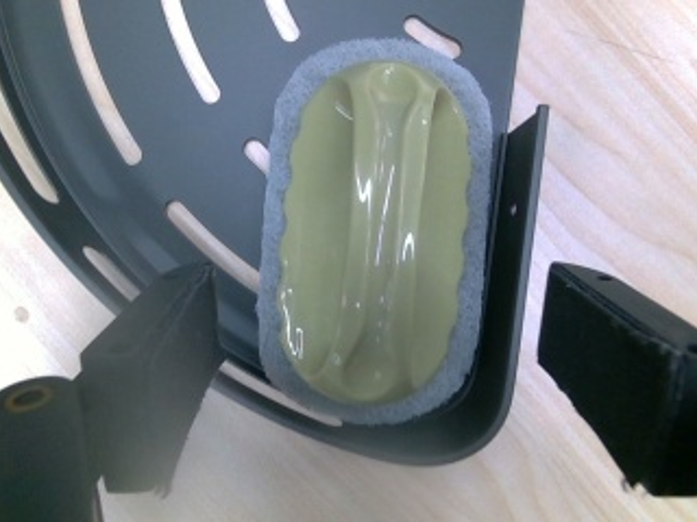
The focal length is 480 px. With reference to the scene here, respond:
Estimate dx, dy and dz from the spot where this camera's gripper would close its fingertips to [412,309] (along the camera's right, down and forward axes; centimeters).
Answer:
(1.4, 0.9, 3.9)

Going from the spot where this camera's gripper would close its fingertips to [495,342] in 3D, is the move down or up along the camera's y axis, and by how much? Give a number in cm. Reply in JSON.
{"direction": "down", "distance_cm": 2.2}

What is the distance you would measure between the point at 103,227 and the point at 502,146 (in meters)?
0.163

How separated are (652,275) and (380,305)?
0.409 feet

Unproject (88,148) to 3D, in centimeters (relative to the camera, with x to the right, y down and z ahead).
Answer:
(-10.6, -4.6, 18.8)

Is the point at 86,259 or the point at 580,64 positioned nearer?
the point at 86,259

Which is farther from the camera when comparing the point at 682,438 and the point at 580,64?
the point at 580,64

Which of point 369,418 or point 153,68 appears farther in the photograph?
point 153,68

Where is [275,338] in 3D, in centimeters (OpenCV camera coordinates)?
(-2.5, 2.7, 16.4)

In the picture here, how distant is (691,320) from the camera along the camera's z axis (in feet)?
0.645

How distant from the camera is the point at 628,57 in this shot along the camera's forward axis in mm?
192

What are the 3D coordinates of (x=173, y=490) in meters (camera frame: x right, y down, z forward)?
(-0.074, 0.096, 0.196)

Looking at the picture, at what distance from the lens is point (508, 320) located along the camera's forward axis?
15.8 centimetres

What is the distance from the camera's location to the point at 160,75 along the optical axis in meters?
0.189

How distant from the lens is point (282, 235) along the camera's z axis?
0.163m

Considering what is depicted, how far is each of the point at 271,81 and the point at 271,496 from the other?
172mm

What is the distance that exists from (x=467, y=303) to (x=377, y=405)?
48 millimetres

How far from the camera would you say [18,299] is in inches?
7.51

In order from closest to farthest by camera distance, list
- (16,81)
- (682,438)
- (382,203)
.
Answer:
(682,438) < (382,203) < (16,81)

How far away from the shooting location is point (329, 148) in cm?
15.7

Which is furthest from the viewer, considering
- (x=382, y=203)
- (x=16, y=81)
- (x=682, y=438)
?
(x=16, y=81)

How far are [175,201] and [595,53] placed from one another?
18.0cm

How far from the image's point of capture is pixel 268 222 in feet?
0.545

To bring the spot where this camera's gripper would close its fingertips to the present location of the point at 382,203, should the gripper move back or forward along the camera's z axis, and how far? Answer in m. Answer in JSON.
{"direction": "forward", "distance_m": 0.035}

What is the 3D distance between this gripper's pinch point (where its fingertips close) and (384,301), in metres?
0.035

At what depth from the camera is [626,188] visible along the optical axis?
19.4 cm

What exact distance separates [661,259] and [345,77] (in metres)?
0.148
